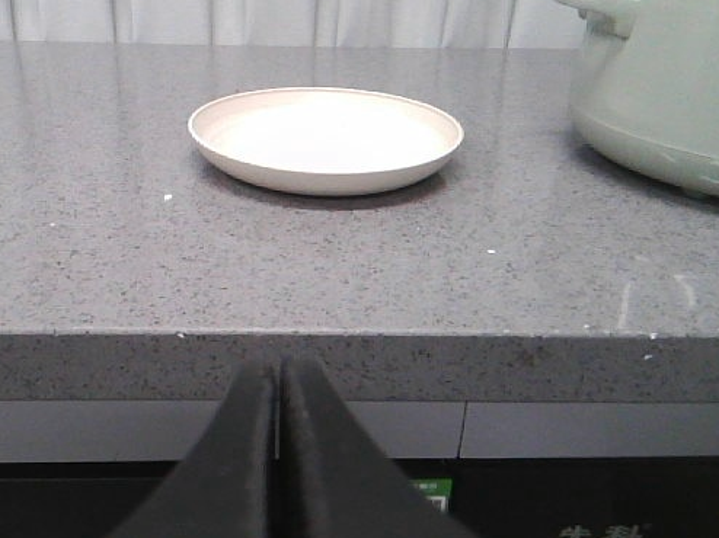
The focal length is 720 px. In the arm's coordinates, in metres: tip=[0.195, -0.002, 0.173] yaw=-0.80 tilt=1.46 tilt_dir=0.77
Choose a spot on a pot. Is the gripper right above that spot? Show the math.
Pot: at (664, 80)
Spot straight below the gripper: below the picture
Offset right in the picture ≈ 0.242 m
Offset up in the picture ≈ 0.338 m
Picture right, in the arm's axes = (cos(yaw), sin(yaw)) = (cos(-0.80), sin(-0.80)) = (0.697, -0.717)
Picture up, in the arm's axes = (-sin(yaw), cos(yaw)) = (0.717, 0.697)
Move = offset right · picture right + offset up · picture up = 0.242 · (0.697, -0.717) + 0.338 · (0.717, 0.697) = (0.411, 0.062) m
Target = tip + move = (0.195, -0.002) + (0.411, 0.062) = (0.606, 0.060) m
Distance to move = √(0.411² + 0.062²) = 0.416 m
Lined up (within 0.02 m)? 0.416 ≥ 0.02, so no
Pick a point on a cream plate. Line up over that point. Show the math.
Cream plate: at (293, 140)
Spot straight below the gripper: below the picture
Offset right in the picture ≈ 0.021 m
Offset up in the picture ≈ 0.425 m
Picture right, in the arm's axes = (cos(yaw), sin(yaw)) = (cos(-0.80), sin(-0.80)) = (0.697, -0.717)
Picture up, in the arm's axes = (-sin(yaw), cos(yaw)) = (0.717, 0.697)
Move = offset right · picture right + offset up · picture up = 0.021 · (0.697, -0.717) + 0.425 · (0.717, 0.697) = (0.319, 0.281) m
Target = tip + move = (0.195, -0.002) + (0.319, 0.281) = (0.514, 0.279) m
Distance to move = √(0.319² + 0.281²) = 0.425 m
Lined up already (within 0.02 m)? 0.425 ≥ 0.02, so no
